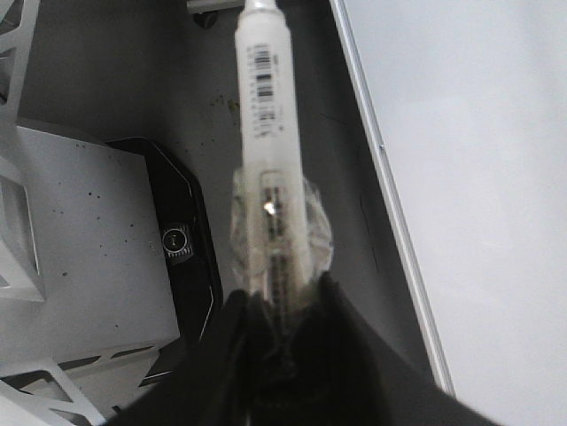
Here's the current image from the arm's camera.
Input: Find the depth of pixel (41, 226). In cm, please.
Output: 53.7 cm
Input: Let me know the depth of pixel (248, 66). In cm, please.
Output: 11.0 cm
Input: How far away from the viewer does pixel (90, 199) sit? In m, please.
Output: 0.655 m
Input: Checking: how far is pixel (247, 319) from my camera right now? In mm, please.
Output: 98 mm
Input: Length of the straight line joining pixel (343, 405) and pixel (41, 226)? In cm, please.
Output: 56.0 cm
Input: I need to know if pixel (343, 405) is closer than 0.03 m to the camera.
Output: no
